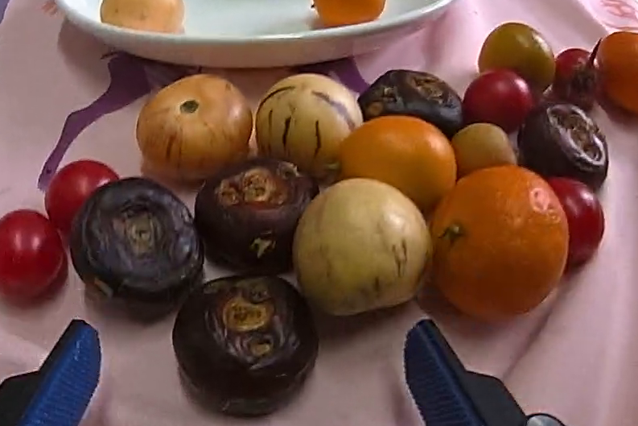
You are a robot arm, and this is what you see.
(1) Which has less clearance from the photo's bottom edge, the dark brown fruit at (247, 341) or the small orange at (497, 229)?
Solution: the dark brown fruit
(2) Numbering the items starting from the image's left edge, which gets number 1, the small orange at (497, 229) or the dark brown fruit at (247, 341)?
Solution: the dark brown fruit
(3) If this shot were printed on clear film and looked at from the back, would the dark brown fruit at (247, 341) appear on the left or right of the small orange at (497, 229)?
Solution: right
